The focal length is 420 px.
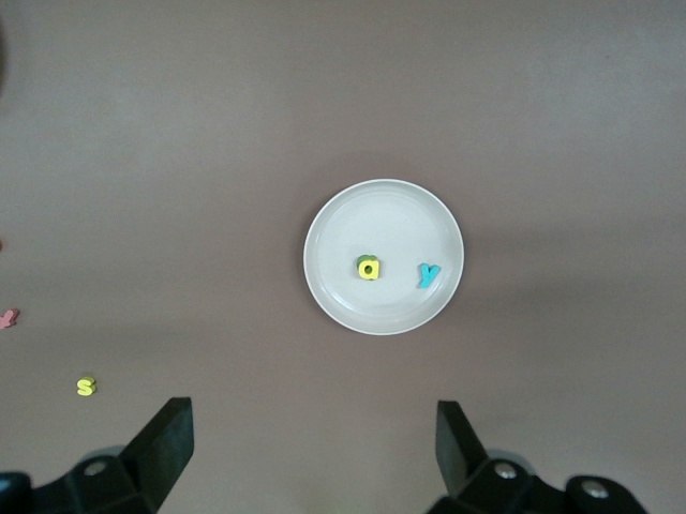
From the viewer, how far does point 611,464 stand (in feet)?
1.999

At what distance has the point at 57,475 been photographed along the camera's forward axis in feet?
1.998

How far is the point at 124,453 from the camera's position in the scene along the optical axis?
115mm

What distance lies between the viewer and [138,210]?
1.706 ft

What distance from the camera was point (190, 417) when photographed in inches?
5.92

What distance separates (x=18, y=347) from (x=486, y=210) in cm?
65.3

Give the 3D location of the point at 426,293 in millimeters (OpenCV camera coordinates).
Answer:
(105, 46, 541)

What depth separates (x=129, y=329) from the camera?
557 millimetres

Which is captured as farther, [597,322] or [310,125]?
[597,322]

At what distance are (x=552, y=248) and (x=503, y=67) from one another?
23.4 centimetres

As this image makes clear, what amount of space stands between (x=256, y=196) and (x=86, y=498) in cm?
44.6

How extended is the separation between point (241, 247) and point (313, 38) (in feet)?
0.873

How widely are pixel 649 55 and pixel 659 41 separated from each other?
0.058 feet

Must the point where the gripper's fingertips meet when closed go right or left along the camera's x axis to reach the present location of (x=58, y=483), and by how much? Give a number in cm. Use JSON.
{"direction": "left", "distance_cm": 6.1}

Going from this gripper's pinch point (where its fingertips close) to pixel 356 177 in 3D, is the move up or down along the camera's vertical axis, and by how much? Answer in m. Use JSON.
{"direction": "up", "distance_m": 0.161}

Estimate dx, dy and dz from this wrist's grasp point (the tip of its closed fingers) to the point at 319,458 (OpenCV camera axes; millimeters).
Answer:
(-27, 234, 441)

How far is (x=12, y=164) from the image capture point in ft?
1.663

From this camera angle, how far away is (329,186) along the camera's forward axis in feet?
1.692

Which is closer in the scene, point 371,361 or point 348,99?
point 348,99

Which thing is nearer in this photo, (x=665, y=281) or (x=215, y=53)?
(x=215, y=53)

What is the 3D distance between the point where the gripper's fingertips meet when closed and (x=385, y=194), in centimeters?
37.6

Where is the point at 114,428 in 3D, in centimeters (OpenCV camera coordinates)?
(-33.4, 24.6, 59.2)

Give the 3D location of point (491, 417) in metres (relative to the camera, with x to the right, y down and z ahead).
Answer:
(0.209, 0.227, 0.591)

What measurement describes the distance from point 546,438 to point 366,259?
381 millimetres

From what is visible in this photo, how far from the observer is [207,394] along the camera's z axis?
1.903 ft
